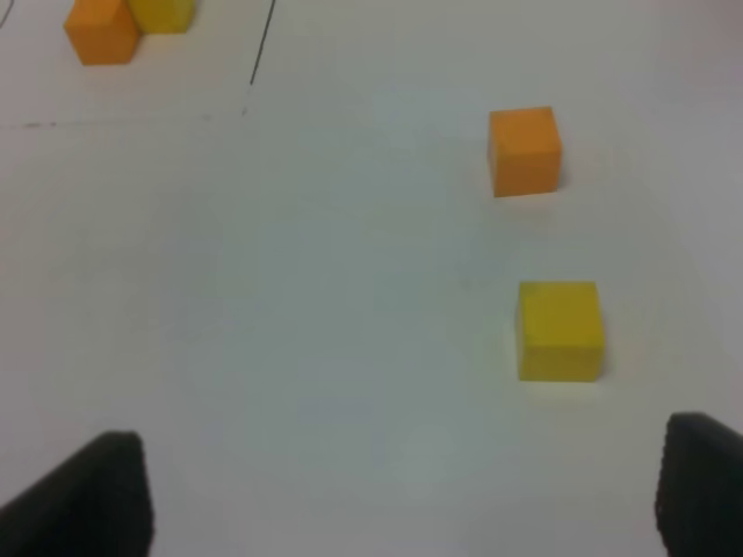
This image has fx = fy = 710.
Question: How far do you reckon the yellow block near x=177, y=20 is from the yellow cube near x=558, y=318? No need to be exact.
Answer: The real-world distance between the yellow block near x=177, y=20 and the yellow cube near x=558, y=318 is approximately 39 centimeters.

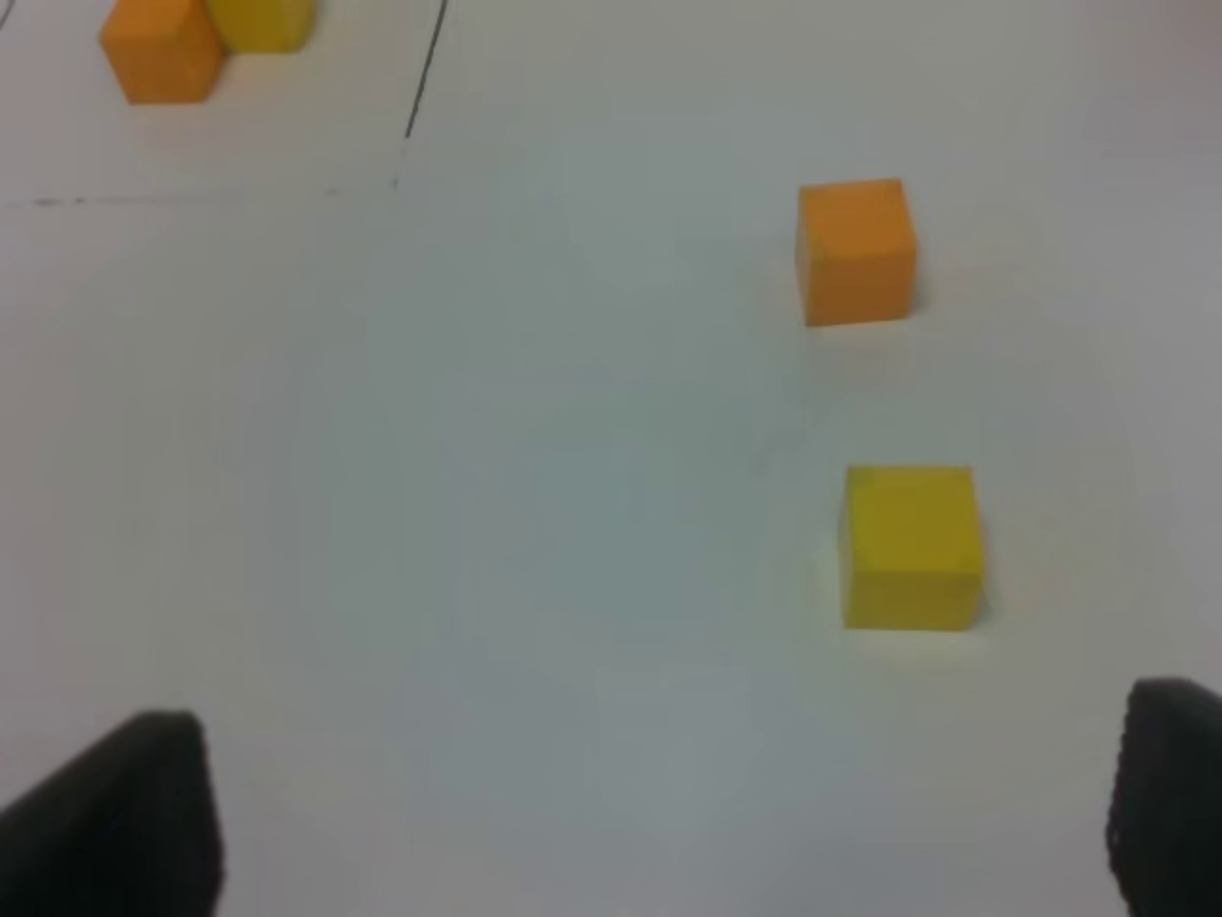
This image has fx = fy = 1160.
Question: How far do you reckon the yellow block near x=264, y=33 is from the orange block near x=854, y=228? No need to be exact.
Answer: The real-world distance between the yellow block near x=264, y=33 and the orange block near x=854, y=228 is approximately 31 centimeters.

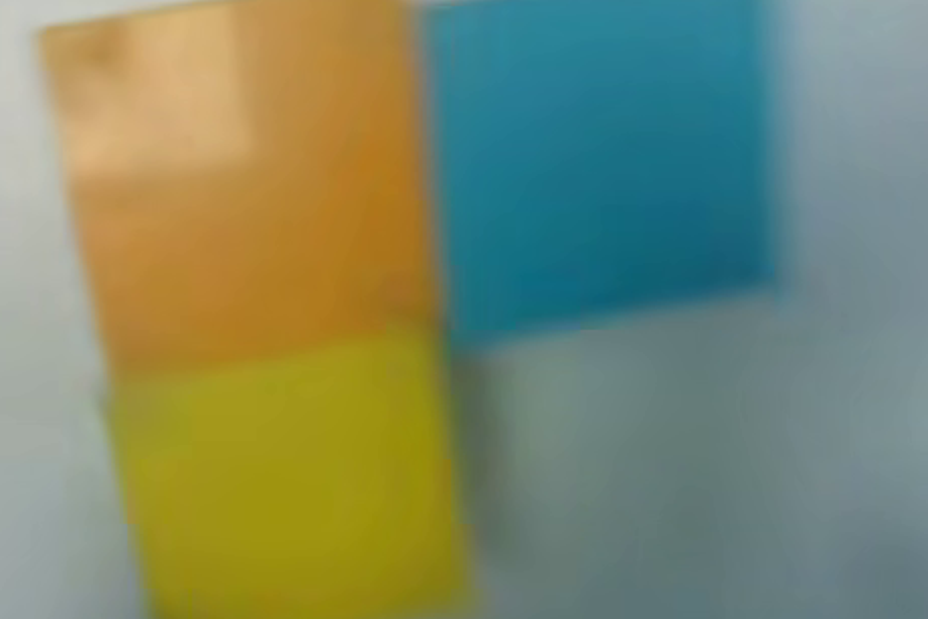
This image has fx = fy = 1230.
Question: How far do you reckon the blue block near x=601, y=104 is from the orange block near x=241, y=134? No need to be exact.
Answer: The real-world distance between the blue block near x=601, y=104 and the orange block near x=241, y=134 is approximately 5 centimeters.

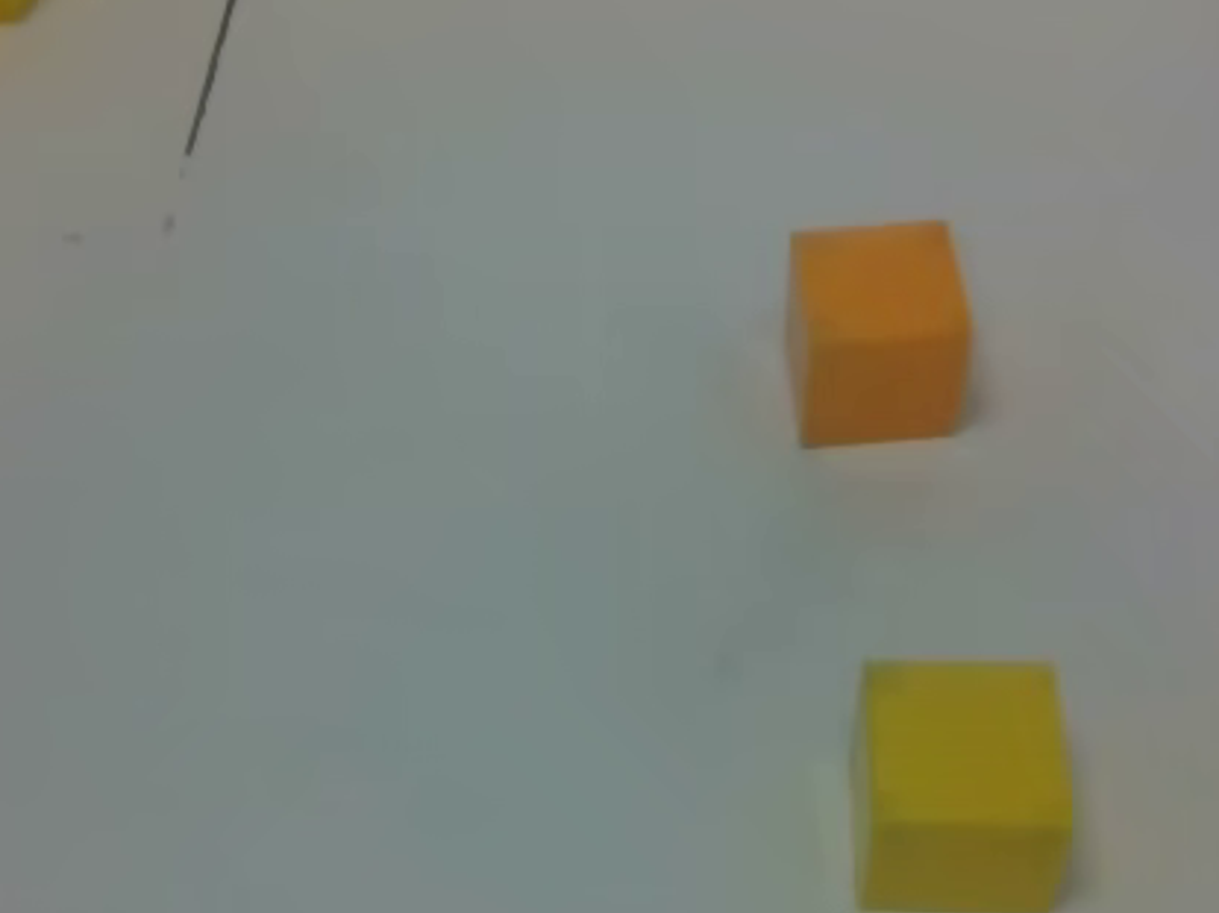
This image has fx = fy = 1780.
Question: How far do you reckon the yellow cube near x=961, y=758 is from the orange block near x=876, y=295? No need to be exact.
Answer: The real-world distance between the yellow cube near x=961, y=758 and the orange block near x=876, y=295 is approximately 13 centimeters.

